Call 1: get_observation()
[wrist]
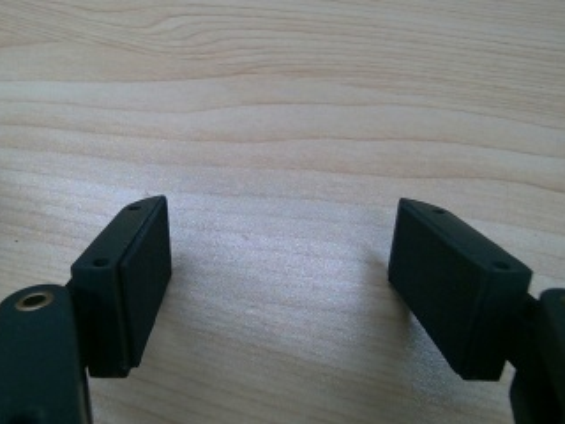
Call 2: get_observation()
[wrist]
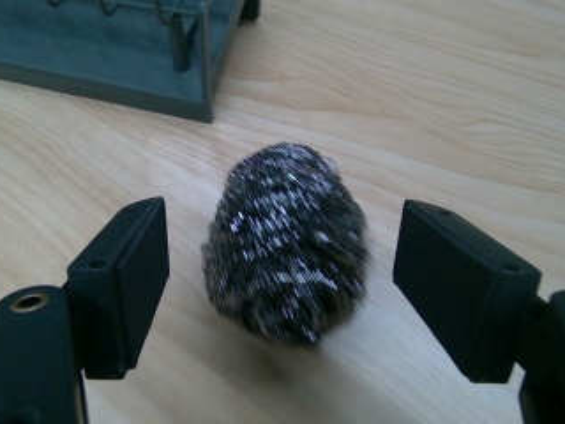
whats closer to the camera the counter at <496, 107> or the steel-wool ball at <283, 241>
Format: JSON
{"result": "steel-wool ball"}

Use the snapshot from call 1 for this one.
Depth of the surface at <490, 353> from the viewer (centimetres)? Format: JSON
{"result_cm": 7.2}

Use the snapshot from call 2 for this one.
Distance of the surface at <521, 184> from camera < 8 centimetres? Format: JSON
{"result": false}

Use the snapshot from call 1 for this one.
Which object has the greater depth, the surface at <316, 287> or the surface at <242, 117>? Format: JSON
{"result": "surface at <242, 117>"}

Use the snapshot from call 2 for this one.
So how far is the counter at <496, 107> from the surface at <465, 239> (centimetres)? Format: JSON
{"result_cm": 16.2}

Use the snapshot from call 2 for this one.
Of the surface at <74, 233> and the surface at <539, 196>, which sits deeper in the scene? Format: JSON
{"result": "surface at <539, 196>"}

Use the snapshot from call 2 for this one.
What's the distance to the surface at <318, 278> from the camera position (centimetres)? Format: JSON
{"result_cm": 11.3}

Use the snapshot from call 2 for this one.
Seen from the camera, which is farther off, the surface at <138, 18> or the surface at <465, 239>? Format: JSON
{"result": "surface at <138, 18>"}

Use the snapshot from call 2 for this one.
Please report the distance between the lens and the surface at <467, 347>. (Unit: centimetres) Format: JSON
{"result_cm": 7.7}

